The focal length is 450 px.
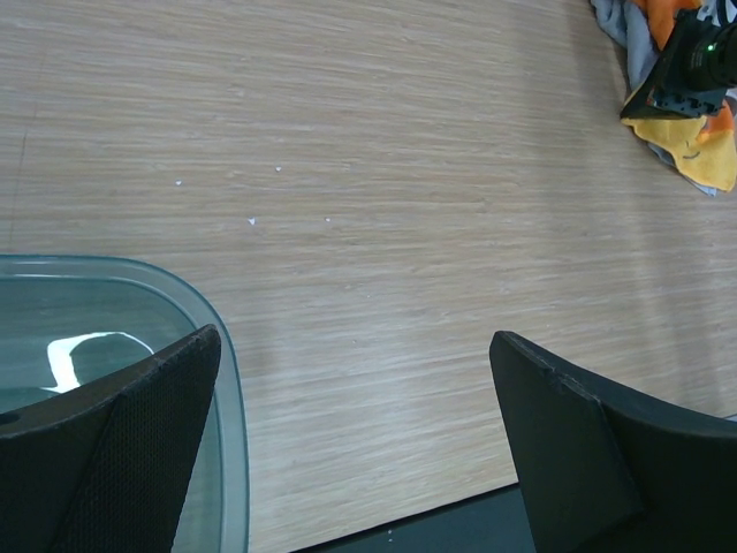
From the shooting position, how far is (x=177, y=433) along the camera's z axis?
0.11 meters

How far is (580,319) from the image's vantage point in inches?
19.68

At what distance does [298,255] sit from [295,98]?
0.14 metres

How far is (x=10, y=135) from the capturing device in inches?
12.45

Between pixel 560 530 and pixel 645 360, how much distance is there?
20.47 inches

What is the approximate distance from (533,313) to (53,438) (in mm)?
464

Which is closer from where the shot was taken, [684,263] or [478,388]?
[478,388]

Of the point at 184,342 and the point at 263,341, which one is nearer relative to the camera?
the point at 184,342

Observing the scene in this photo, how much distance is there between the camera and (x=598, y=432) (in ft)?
0.27

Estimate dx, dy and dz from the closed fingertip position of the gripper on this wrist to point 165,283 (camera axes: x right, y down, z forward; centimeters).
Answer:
(-11.8, -1.5, 11.8)

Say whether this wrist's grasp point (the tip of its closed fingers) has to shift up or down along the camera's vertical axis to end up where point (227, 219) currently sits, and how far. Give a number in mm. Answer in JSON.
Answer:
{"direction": "up", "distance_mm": 67}

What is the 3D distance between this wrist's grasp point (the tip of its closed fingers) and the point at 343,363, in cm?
24.6

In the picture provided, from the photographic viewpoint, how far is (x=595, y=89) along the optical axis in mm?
560

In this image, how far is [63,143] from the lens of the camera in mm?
328

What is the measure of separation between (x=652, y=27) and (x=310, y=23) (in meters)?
0.44

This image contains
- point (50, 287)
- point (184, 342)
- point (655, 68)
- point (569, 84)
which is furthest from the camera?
point (569, 84)

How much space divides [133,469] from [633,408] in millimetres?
96

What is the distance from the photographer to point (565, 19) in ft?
1.82

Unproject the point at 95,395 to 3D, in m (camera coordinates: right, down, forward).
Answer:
(-0.053, 0.023, 0.087)

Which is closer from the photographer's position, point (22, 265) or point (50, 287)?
point (22, 265)

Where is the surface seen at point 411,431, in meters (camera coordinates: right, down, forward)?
(0.038, 0.136, 0.405)

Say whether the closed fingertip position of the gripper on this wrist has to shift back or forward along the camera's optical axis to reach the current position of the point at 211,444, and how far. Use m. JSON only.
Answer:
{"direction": "forward", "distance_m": 0.170}

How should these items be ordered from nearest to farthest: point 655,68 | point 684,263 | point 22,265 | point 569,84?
point 22,265
point 655,68
point 569,84
point 684,263

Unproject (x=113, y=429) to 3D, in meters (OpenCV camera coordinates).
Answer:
(-0.048, 0.028, 0.083)

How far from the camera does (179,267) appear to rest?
1.141 ft

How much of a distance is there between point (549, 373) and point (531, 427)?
0.02m

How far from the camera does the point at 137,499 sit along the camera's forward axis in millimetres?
92
